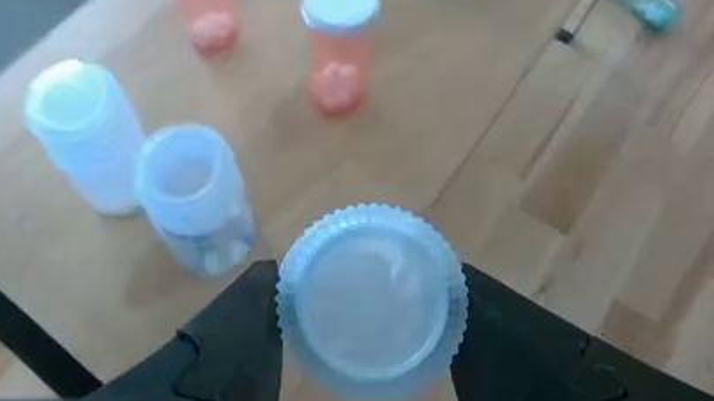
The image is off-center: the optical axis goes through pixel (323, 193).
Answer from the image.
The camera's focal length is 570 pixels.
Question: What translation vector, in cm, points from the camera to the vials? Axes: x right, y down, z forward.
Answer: (-3.7, 0.2, 17.2)

